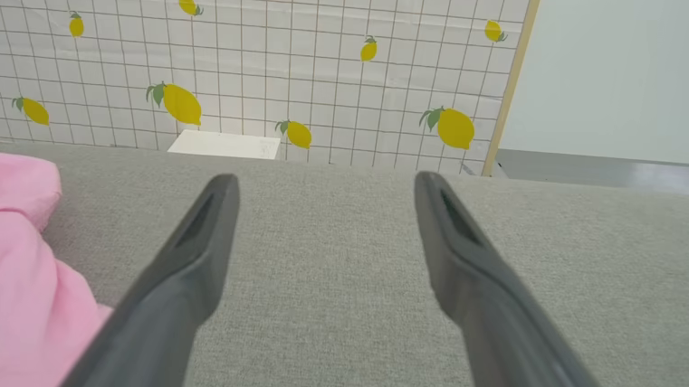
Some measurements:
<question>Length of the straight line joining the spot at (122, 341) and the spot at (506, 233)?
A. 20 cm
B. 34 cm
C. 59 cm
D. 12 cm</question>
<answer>B. 34 cm</answer>
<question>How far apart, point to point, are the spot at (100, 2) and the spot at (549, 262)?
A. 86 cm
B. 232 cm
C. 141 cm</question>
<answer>A. 86 cm</answer>
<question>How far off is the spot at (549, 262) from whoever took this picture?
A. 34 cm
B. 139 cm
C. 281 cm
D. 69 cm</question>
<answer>A. 34 cm</answer>
